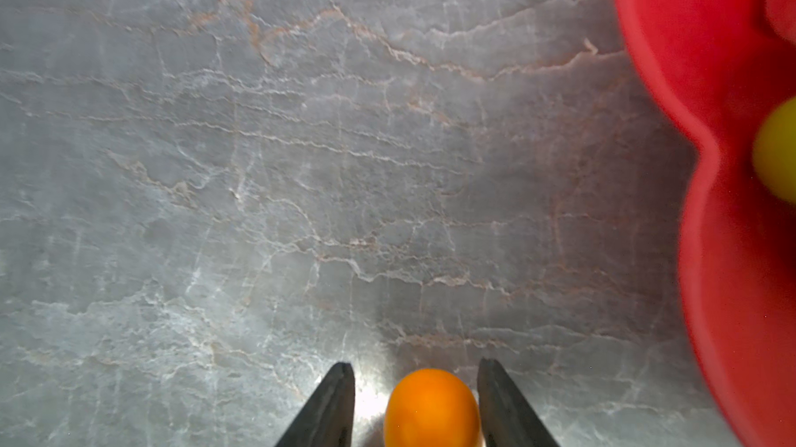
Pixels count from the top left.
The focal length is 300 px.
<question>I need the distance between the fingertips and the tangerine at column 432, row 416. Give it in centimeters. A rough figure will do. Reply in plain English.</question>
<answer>The fingertips are 1 cm from the tangerine at column 432, row 416.</answer>
